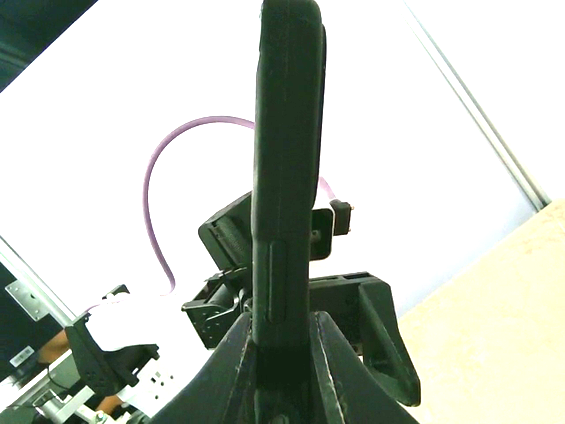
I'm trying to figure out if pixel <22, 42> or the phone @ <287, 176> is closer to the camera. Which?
The phone @ <287, 176>.
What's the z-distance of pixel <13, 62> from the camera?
259.7 cm.
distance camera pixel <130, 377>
46.6 cm.
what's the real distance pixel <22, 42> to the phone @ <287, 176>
343.1 cm.
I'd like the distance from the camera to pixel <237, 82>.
75.0 cm.
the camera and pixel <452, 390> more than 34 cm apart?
Yes.
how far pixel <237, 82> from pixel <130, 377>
59.0 cm.
